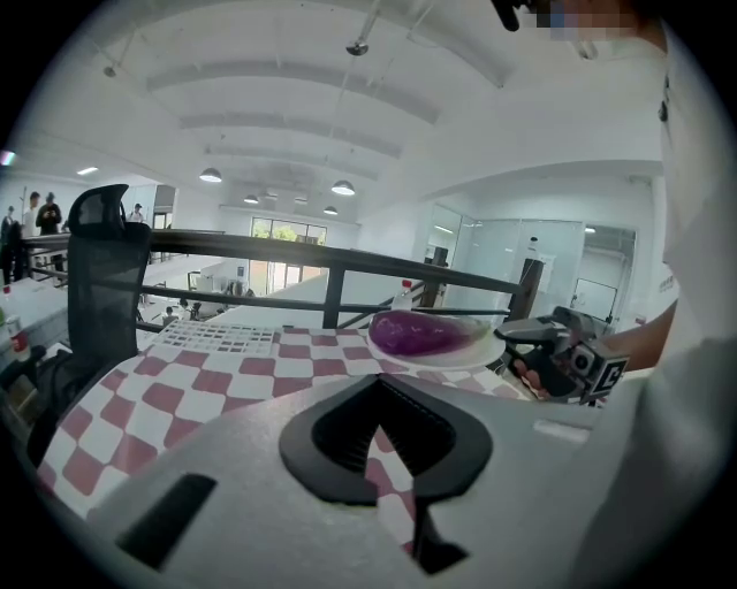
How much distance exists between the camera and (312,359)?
0.436 metres

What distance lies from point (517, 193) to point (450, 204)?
1454 mm

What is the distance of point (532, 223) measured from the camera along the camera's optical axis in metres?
2.653

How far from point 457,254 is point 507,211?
1.580m

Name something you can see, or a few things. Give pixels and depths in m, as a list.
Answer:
- eggplant (423, 334): 0.149 m

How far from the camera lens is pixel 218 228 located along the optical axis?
4.372 meters

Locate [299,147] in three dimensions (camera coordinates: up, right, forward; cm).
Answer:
(361.6, -185.9, 335.8)

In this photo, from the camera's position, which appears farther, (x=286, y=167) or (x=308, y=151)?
(x=286, y=167)

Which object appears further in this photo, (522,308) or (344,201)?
(344,201)

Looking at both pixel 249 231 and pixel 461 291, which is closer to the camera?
pixel 461 291

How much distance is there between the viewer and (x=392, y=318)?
155mm

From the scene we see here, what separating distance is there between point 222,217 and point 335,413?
23.129ft

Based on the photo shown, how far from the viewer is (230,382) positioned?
0.288m

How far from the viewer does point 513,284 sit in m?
1.132

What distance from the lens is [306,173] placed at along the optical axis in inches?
169.72

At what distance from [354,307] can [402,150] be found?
4376 mm

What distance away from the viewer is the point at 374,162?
12.629 feet

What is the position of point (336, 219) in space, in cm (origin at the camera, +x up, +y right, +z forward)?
(262.0, -134.5, 574.9)
